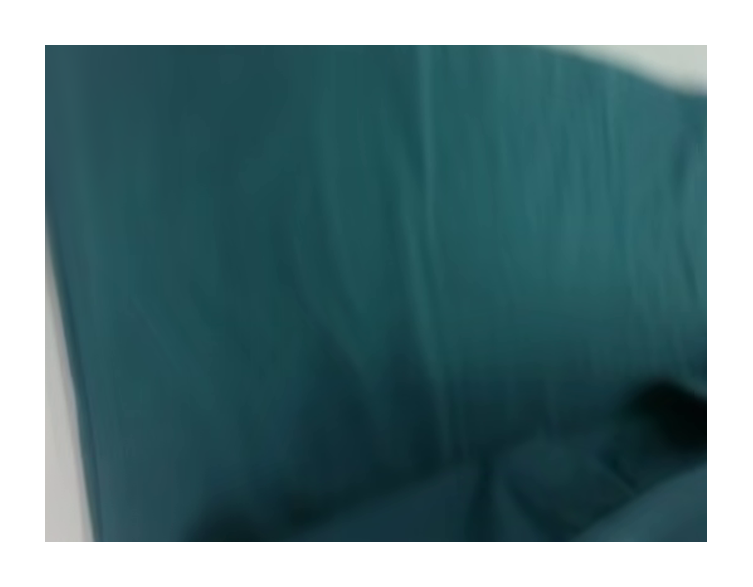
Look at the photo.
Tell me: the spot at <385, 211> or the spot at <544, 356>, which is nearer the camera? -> the spot at <385, 211>
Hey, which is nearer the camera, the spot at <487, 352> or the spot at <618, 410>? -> the spot at <487, 352>
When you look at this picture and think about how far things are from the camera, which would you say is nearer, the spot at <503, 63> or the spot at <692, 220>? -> the spot at <503, 63>
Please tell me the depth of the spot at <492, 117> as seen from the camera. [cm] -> 40.7 cm
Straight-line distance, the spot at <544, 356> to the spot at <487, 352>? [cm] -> 4.7 cm
